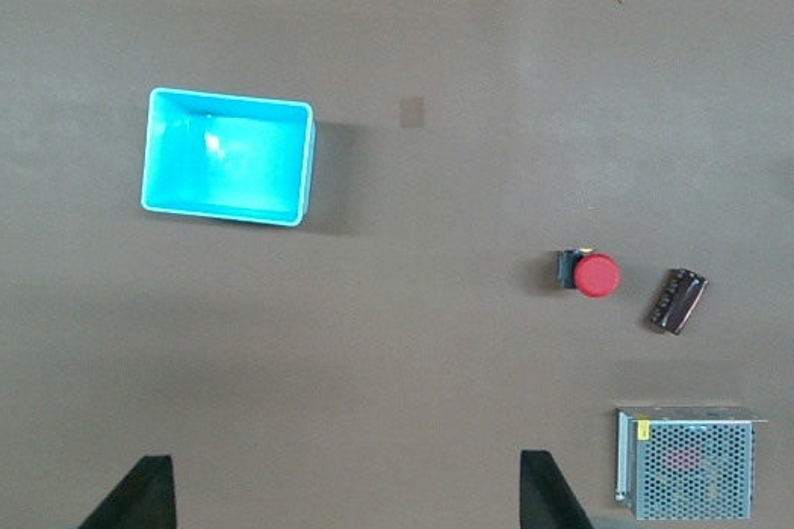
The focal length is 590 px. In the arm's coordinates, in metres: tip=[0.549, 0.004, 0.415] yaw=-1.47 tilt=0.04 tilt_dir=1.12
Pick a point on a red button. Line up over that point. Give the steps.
Red button: pixel (596, 272)
Spot straight below the gripper: (391, 279)
Error right in the image ~ 0.179 m
Error up in the image ~ 0.012 m
Image right, in the arm's axes = (cos(yaw), sin(yaw)) = (cos(-1.47), sin(-1.47)) = (0.101, -0.995)
Image up, in the arm's axes = (-sin(yaw), cos(yaw)) = (0.995, 0.101)
Move = error right * image right + error up * image up = 0.179 * (0.101, -0.995) + 0.012 * (0.995, 0.101) = (0.030, -0.177) m
Target = tip + move = (0.549, 0.004) + (0.030, -0.177) = (0.579, -0.173) m
Distance to move = sqrt(0.030**2 + (-0.177)**2) = 0.180 m
Lined up to begin with (within 0.02 m)? 0.180 >= 0.02, so no
